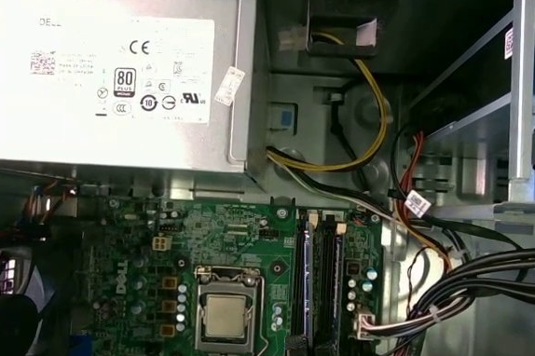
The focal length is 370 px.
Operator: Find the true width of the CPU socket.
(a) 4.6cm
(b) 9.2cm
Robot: (a) 4.6cm
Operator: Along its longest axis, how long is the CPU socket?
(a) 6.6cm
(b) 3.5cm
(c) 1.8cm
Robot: (a) 6.6cm
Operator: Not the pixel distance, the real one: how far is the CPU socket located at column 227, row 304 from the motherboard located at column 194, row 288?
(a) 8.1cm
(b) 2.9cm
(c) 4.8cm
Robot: (b) 2.9cm
